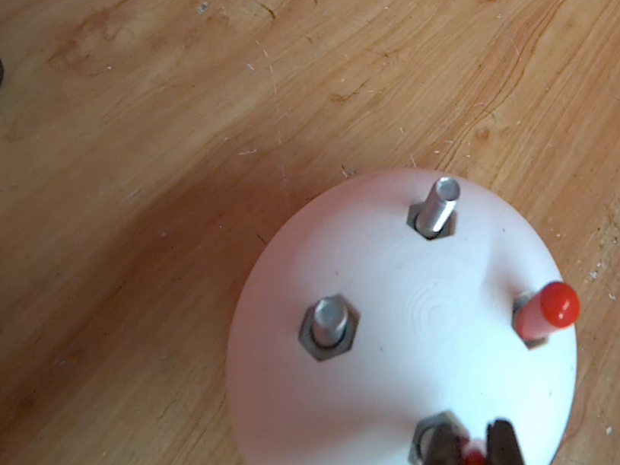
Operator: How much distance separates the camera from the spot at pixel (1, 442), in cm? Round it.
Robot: The spot at pixel (1, 442) sits about 25 centimeters away.
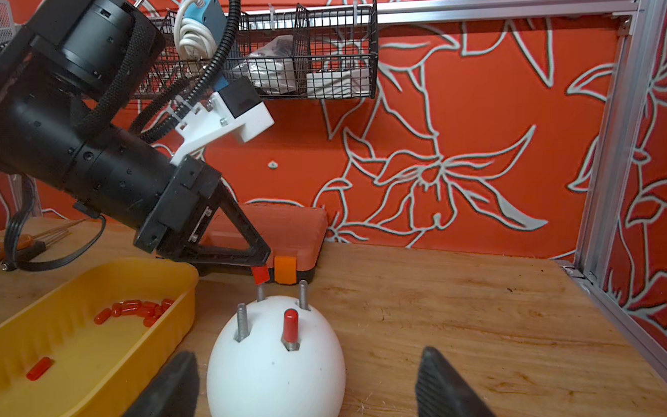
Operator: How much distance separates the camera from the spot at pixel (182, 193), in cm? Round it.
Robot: The spot at pixel (182, 193) sits about 24 centimeters away.
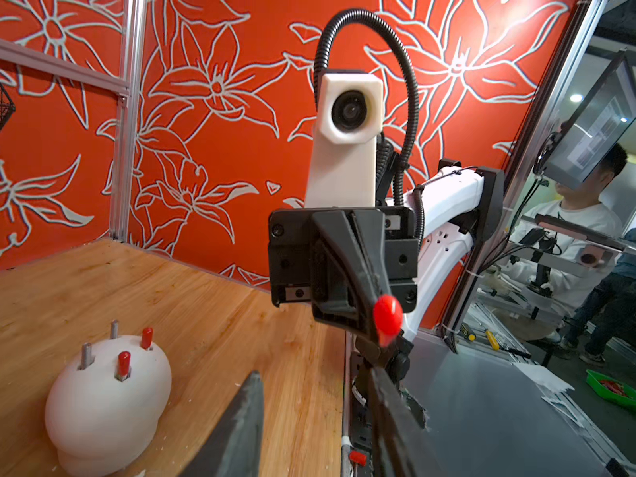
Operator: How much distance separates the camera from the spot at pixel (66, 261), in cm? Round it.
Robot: The spot at pixel (66, 261) sits about 61 centimeters away.
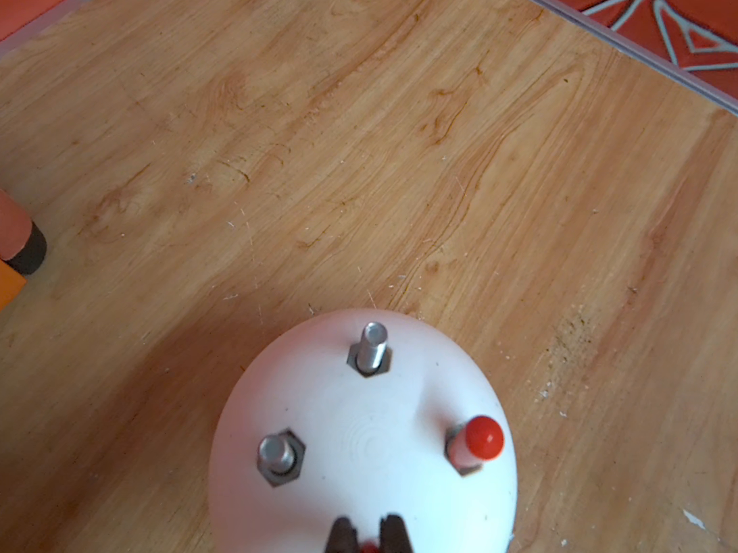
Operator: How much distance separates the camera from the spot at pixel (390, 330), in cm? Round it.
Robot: The spot at pixel (390, 330) sits about 18 centimeters away.
